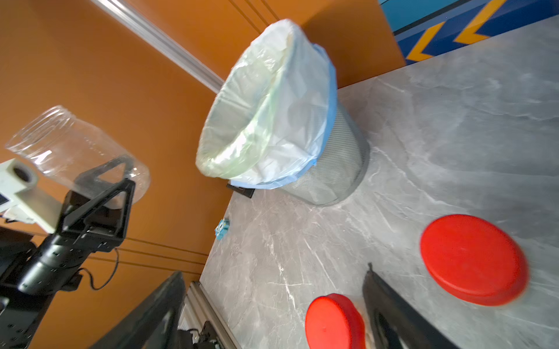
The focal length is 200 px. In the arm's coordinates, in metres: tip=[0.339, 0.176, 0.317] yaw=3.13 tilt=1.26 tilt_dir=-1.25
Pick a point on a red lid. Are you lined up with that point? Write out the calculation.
Red lid: pixel (474, 259)
Going straight down, the gripper lands at: (437, 315)
Gap right in the picture ≈ 0.070 m
Gap up in the picture ≈ 0.029 m
Picture right, in the arm's axes = (cos(yaw), sin(yaw)) = (cos(3.13), sin(3.13)) = (-1.000, 0.012)
Picture up, in the arm's axes = (-sin(yaw), cos(yaw)) = (-0.012, -1.000)
Move = gap right × picture right + gap up × picture up = 0.070 × (-1.000, 0.012) + 0.029 × (-0.012, -1.000) = (-0.070, -0.028) m
Goal = tip + move = (0.339, 0.176) + (-0.070, -0.028) = (0.269, 0.148) m
Distance to move = √((-0.070)² + (-0.028)²) = 0.075 m
Lined up (within 0.02 m)? 0.075 ≥ 0.02, so no
